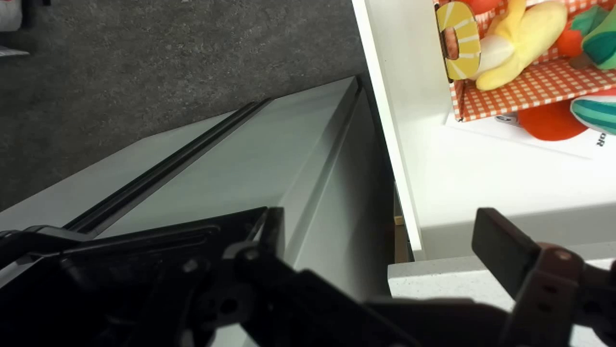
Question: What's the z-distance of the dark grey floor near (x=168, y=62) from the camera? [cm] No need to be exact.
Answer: It's about 137 cm away.

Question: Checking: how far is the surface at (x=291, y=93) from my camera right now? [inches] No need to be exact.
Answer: It's 51 in away.

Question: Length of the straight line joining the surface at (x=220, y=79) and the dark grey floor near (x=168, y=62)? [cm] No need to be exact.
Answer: Around 22 cm.

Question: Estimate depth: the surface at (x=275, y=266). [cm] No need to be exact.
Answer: Maybe 11 cm.

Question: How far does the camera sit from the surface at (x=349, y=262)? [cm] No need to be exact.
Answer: Close to 58 cm.

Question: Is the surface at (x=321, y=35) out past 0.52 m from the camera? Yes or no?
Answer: Yes

